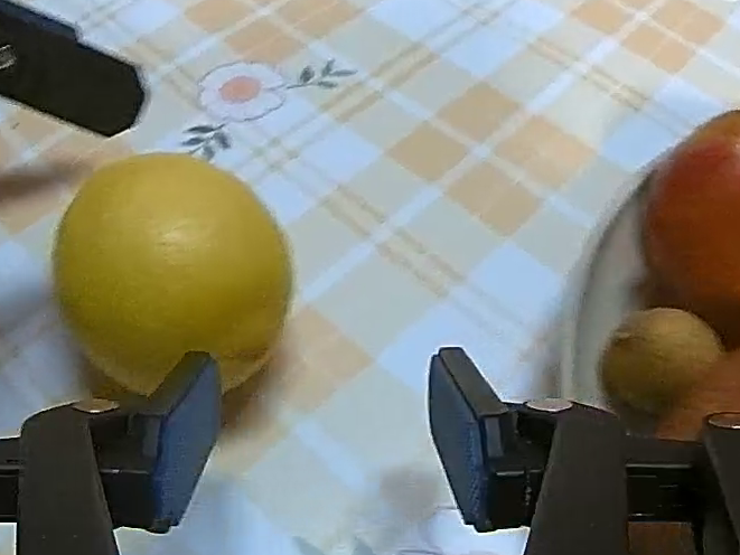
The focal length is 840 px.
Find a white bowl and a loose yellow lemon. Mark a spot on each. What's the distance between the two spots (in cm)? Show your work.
White bowl: at (587, 287), depth ≈ 19.5 cm
Loose yellow lemon: at (172, 270), depth ≈ 17.0 cm
Difference across the image ≈ 9.5 cm
Depth difference = 19.5 − 17.0 = 2.5 cm
Straight-line distance = √(difference across the image² + depth difference²) = √(9.5² + 2.5²) = 9.8 cm
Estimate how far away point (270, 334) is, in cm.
18.4
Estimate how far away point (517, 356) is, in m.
0.210
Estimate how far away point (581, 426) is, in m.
0.089
